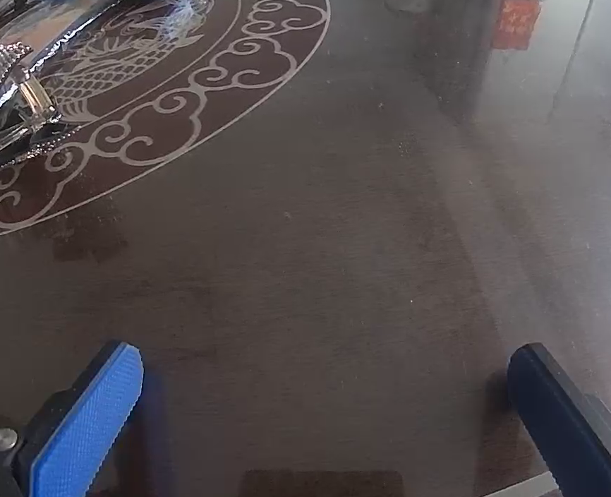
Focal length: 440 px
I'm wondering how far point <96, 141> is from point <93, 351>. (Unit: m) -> approx. 0.096 metres
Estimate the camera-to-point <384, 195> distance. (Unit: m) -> approx. 0.146 metres
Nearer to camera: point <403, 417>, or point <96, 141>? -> point <403, 417>
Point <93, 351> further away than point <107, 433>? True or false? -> true
